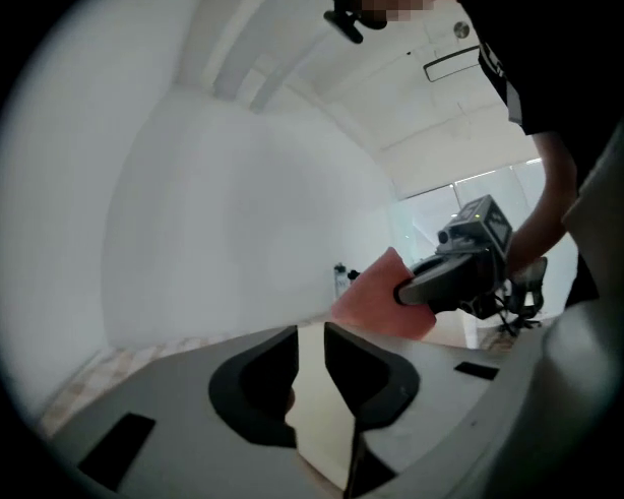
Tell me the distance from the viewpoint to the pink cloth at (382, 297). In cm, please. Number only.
16.4
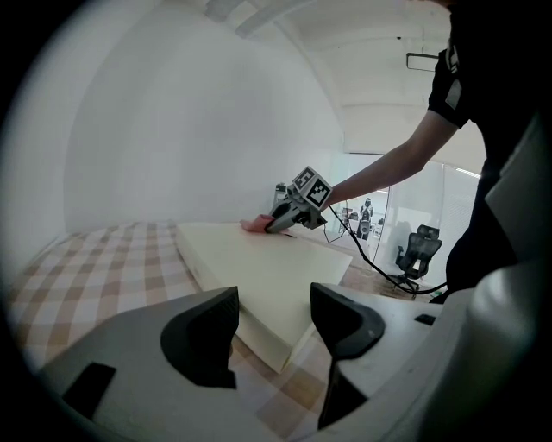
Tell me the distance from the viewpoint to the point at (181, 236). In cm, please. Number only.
18.1
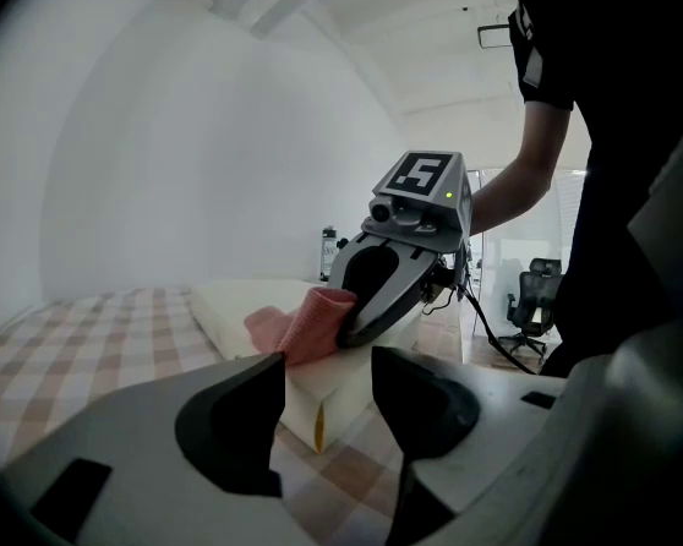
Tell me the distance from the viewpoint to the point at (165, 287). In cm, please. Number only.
39.1
